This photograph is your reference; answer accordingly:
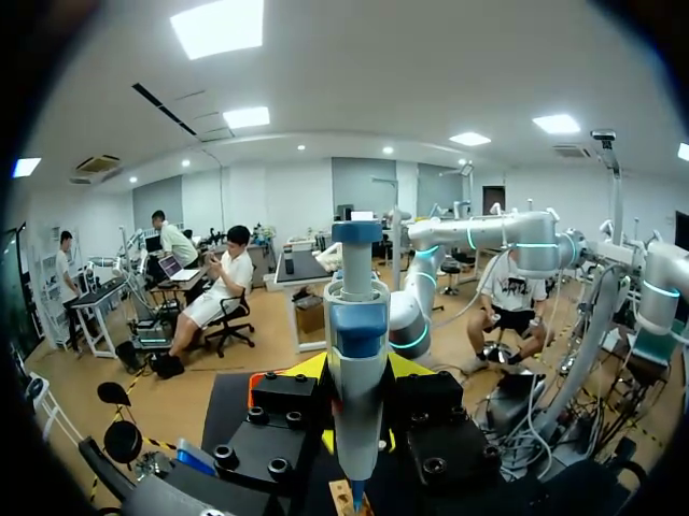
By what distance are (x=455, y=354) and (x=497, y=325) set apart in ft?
1.68

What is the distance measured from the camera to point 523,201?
15.392 ft

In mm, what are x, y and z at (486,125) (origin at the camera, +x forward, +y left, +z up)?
(2565, -2013, 2213)

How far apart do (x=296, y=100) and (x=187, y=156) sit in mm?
2343

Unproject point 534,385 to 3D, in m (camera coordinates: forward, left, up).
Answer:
(0.684, -0.804, -0.522)

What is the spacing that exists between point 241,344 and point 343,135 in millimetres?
3444

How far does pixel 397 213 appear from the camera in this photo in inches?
90.65

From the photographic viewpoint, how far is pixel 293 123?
2.79 m

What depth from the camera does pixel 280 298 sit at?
11.109ft

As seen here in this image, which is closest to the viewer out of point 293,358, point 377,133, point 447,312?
point 293,358

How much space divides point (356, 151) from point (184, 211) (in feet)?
13.82

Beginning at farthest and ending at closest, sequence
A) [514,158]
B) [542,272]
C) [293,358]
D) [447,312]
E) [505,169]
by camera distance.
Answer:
[505,169] > [514,158] > [447,312] > [293,358] > [542,272]

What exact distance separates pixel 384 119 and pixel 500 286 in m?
2.83

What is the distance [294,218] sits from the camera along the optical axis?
16.538ft

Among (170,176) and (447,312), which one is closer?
(447,312)

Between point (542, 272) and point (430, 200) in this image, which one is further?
point (430, 200)

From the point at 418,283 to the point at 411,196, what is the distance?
5.79 m

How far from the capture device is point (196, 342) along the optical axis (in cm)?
201.6

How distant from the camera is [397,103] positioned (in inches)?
90.43

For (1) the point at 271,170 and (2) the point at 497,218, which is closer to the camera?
(2) the point at 497,218

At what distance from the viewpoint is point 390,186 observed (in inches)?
221.97

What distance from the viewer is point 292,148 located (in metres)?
3.85

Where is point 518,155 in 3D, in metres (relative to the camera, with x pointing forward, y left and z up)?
(3.705, -3.692, 2.575)
